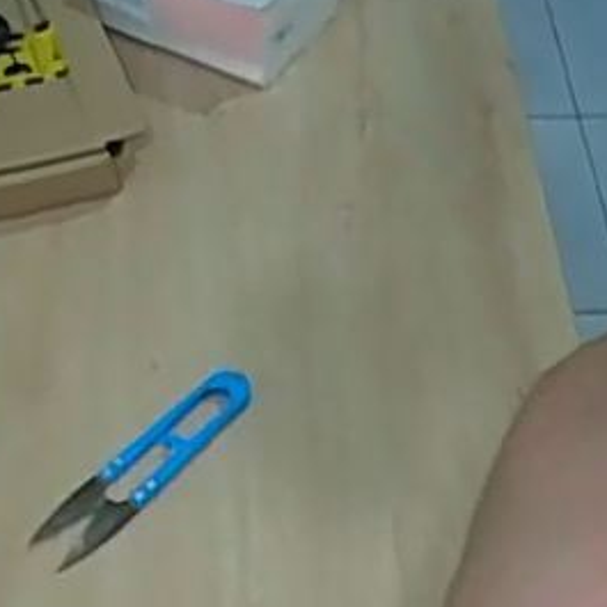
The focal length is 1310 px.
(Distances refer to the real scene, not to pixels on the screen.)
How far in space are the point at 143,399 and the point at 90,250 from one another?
9.9cm

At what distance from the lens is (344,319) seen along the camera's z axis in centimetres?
65.4

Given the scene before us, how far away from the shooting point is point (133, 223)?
0.693m

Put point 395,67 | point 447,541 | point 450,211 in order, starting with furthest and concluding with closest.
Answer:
1. point 395,67
2. point 450,211
3. point 447,541

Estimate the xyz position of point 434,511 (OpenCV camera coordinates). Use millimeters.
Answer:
(58, 93, 577)

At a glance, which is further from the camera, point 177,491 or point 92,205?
point 92,205

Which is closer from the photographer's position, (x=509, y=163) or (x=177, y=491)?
(x=177, y=491)

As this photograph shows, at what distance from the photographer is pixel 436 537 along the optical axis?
0.565m

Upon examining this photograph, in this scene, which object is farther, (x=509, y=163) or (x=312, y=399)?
(x=509, y=163)

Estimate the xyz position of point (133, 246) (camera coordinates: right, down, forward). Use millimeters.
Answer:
(-87, -29, 681)

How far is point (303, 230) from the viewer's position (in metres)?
0.688

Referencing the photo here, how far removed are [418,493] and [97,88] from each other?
307 mm

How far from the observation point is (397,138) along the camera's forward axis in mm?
743

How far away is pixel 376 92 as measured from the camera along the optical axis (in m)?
0.766

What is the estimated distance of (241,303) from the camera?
2.158 ft

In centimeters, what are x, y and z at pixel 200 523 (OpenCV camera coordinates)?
(-4.5, 9.5, 56.7)

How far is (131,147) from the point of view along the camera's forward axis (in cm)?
70.4

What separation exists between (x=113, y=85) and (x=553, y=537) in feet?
1.675

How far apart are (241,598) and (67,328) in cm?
17.9

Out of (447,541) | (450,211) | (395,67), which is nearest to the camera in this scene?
(447,541)

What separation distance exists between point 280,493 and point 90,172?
21.4 centimetres

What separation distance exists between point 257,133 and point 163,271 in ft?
0.393

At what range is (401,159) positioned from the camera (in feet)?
2.384
